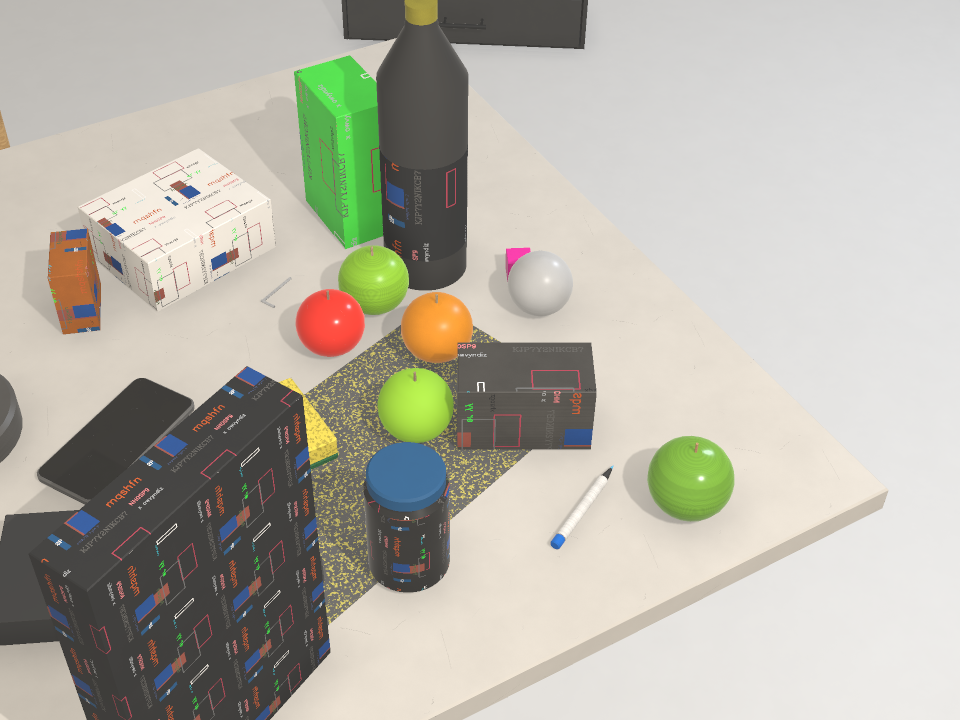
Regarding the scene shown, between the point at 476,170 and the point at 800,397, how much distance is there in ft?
3.071

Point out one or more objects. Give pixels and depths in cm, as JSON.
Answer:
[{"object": "box", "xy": [341, 148], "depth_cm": 136.9}, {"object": "jar", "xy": [407, 517], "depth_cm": 106.1}]

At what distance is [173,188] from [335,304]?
0.841 feet

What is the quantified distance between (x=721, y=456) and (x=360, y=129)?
19.71 inches

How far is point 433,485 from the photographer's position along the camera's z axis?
106.0cm

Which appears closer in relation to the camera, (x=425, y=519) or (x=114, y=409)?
(x=425, y=519)

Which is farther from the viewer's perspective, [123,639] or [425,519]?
[425,519]

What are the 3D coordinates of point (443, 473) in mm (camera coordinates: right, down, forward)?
(-29, 90, 1070)

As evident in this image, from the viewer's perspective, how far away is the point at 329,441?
48.07 inches

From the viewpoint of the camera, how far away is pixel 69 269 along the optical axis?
131.2 cm

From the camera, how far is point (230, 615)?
0.922 metres

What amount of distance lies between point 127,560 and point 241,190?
27.66 inches

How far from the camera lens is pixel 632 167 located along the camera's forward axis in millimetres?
2740

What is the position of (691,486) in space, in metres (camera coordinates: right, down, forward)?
(0.180, 0.108, 1.147)

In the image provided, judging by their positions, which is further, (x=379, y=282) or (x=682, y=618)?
(x=682, y=618)

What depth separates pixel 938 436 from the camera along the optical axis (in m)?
2.213

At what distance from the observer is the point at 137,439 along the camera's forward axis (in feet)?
4.081

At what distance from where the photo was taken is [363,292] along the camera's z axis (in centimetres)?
134.0
